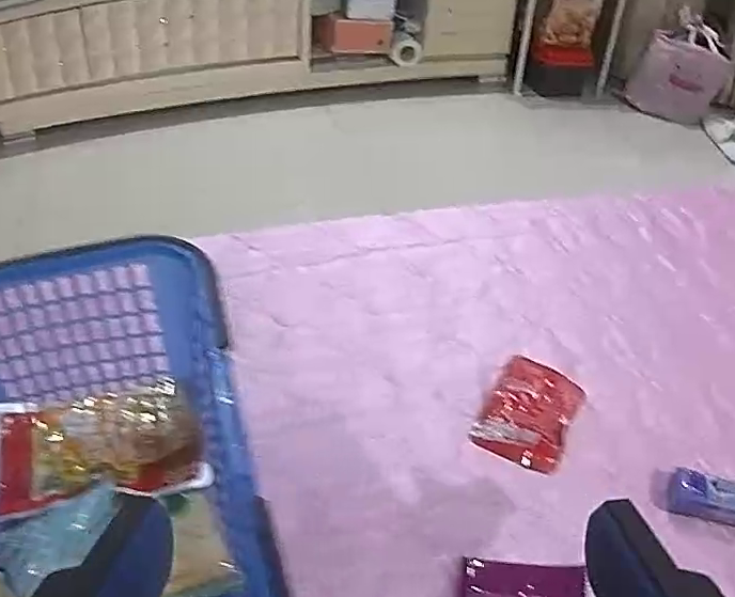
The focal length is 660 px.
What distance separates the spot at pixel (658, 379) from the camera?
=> about 1.5 feet
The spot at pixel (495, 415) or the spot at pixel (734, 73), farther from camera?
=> the spot at pixel (734, 73)
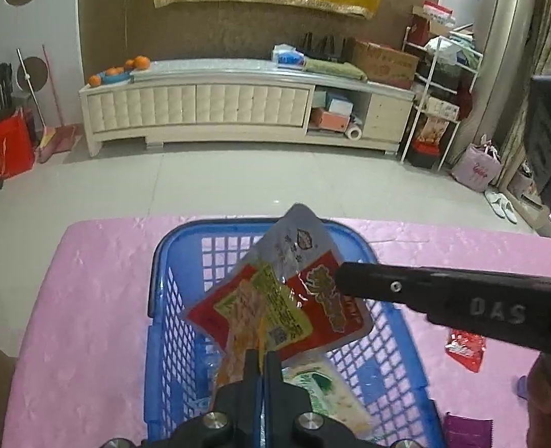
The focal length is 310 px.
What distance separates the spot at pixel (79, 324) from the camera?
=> about 1.0 feet
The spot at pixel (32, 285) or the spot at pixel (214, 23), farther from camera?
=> the spot at pixel (214, 23)
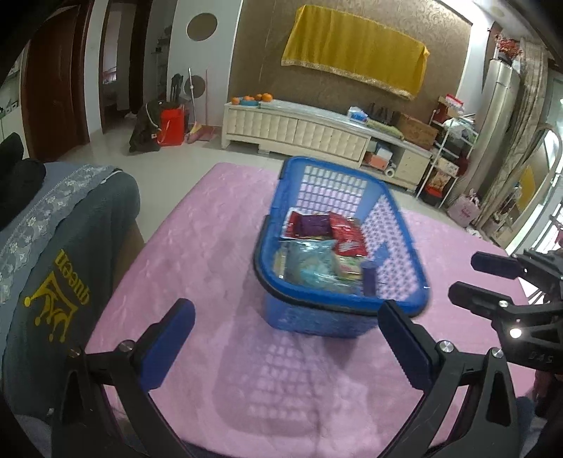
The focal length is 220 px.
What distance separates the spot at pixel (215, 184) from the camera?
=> about 1.5 feet
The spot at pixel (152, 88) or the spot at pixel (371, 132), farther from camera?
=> the spot at pixel (152, 88)
